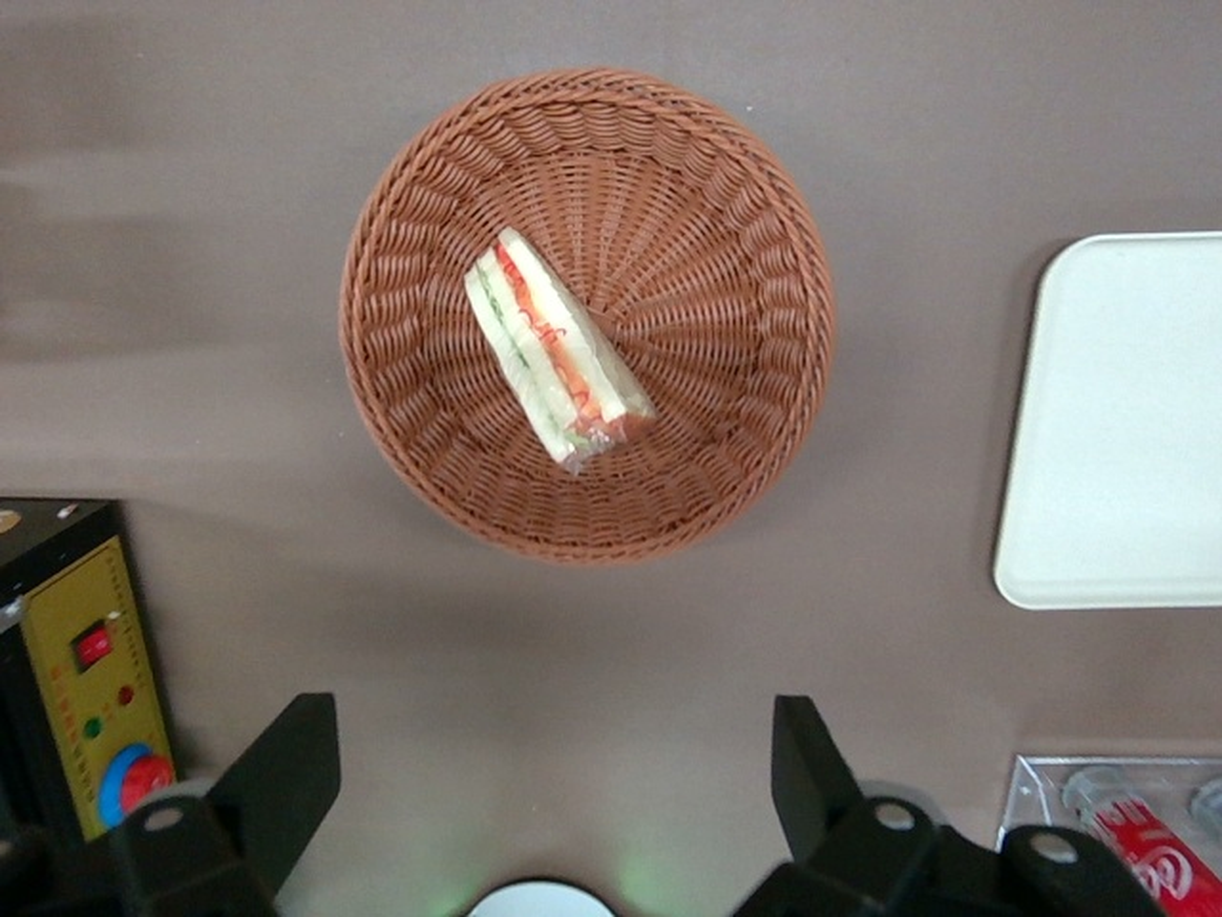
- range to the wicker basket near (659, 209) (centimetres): 45.4
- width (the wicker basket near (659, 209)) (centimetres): 28.9
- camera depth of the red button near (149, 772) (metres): 0.554
